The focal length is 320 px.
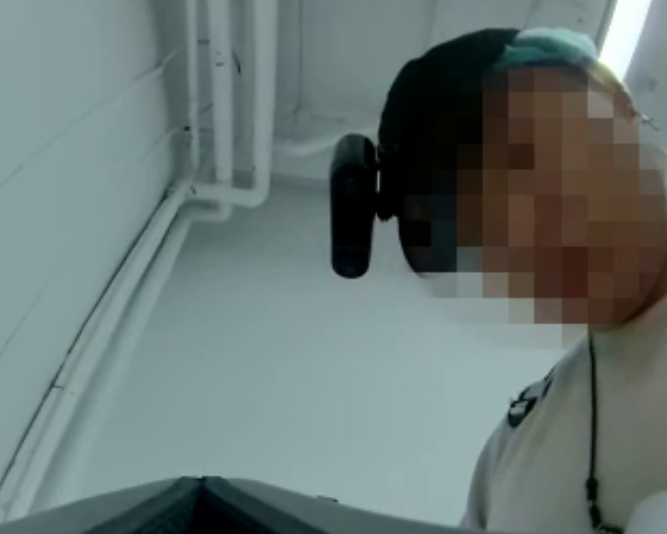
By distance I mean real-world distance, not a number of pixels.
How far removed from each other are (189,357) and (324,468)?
738 millimetres

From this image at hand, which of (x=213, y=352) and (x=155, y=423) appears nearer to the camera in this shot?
(x=155, y=423)

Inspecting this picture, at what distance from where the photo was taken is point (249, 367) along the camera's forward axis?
4.397 feet

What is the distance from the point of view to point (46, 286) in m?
0.639

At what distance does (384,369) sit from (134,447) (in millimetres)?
1177

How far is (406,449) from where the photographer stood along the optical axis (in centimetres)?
133.5

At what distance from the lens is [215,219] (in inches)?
71.97

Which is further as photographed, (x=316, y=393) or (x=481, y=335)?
(x=481, y=335)

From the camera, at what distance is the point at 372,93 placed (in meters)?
2.242

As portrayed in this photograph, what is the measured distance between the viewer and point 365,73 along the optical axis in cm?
214.7

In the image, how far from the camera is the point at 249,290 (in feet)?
5.380

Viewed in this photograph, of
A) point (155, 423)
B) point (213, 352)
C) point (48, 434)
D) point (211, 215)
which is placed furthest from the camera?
point (211, 215)

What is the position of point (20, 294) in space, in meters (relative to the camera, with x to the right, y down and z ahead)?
(-0.740, 0.039, 0.536)

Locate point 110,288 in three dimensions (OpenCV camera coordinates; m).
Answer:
(-0.818, 0.057, 1.014)

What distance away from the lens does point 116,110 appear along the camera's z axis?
957 mm

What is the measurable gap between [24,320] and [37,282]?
114mm

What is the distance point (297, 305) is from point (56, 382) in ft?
3.880

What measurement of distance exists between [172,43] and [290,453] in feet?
6.165

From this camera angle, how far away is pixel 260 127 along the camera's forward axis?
161.5cm

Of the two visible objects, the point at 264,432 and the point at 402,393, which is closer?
the point at 264,432

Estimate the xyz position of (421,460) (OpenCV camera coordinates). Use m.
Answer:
(0.432, 0.798, 1.324)

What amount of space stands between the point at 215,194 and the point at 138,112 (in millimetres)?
672

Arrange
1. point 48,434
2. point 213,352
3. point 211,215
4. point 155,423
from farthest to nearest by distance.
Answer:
point 211,215 → point 213,352 → point 155,423 → point 48,434
